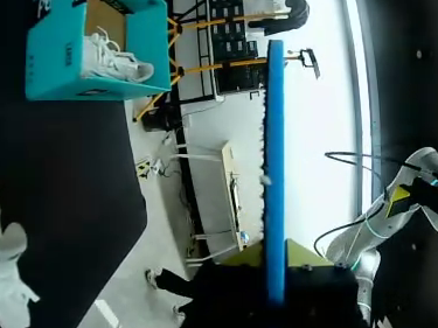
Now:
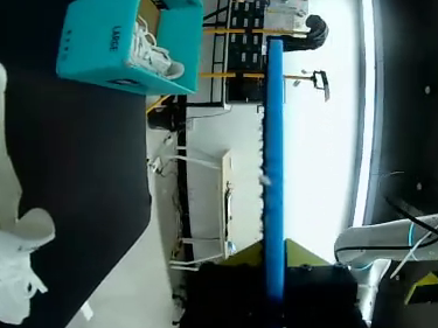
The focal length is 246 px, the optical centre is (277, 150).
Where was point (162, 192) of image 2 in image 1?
[168, 192]
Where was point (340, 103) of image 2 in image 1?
[332, 78]
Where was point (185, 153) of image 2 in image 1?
[185, 150]
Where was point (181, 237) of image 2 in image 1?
[194, 234]
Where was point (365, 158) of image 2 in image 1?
[365, 131]
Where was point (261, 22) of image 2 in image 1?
[240, 10]
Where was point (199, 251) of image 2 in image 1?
[213, 245]
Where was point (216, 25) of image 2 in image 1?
[197, 19]
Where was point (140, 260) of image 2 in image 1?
[154, 263]
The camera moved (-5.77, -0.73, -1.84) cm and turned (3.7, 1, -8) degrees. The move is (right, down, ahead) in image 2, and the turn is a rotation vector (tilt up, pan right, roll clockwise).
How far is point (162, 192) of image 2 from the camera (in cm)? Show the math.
Match in image 1: (168, 192)
Lens distortion: too large to triangulate
Depth ≈ 261.9 cm
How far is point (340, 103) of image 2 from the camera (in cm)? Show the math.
Match in image 1: (332, 78)
Lens distortion: small
Corrected for the turn = (332, 78) rotated by (-3.7, -1, 8) degrees = (335, 103)
Disparity in x = 335 - 340 = -5 px, too small to triangulate
Depth ≈ 326.2 cm
